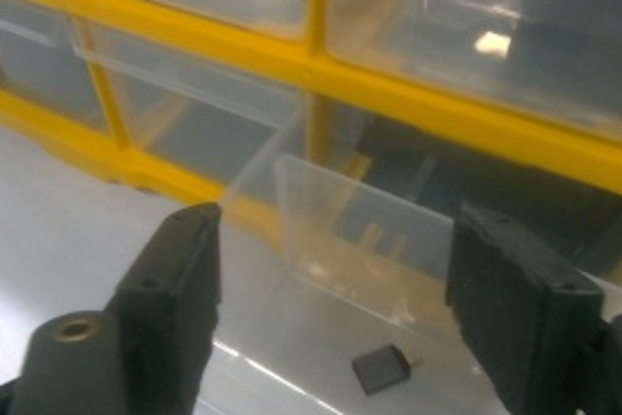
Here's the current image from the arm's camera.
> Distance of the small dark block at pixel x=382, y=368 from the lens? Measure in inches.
approx. 7.5 in
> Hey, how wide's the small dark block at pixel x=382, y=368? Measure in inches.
approx. 0.5 in
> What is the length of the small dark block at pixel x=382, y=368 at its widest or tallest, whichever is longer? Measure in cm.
approx. 1.9 cm
